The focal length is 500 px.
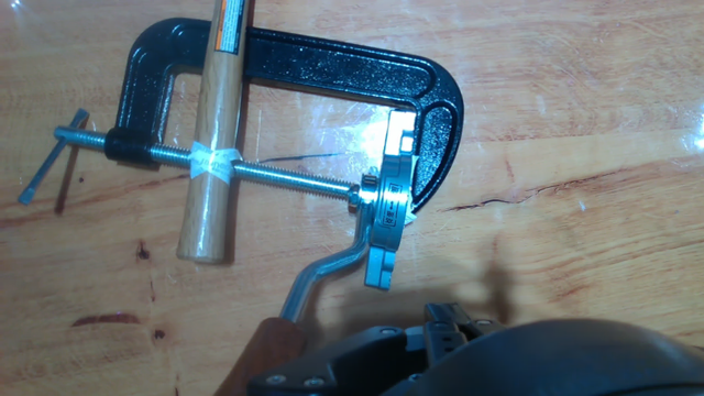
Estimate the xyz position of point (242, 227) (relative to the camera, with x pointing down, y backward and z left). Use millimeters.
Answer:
(24, -447, 105)

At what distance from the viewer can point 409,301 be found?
44.2 centimetres

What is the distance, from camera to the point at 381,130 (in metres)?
0.446

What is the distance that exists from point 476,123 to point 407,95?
68 millimetres

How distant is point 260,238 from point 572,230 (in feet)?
0.907

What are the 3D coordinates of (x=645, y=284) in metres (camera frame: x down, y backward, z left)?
(0.074, -0.437, -0.250)

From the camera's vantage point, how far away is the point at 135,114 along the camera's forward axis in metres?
0.431

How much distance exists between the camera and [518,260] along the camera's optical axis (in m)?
0.439

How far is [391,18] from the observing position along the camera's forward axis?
446 millimetres

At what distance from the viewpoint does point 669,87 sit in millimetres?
439

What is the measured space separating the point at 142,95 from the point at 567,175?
1.238 feet

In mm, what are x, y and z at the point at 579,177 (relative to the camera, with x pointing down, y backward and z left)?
(-20, -439, -194)

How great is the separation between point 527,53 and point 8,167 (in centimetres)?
47.7

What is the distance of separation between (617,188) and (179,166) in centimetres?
38.4

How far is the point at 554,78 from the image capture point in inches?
17.36

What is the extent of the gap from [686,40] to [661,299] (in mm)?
230

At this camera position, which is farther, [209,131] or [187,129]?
[187,129]

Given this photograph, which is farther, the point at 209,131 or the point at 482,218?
the point at 482,218

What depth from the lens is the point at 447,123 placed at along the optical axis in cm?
42.6

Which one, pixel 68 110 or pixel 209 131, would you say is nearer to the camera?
pixel 209 131

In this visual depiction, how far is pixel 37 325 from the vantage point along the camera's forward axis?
0.449m
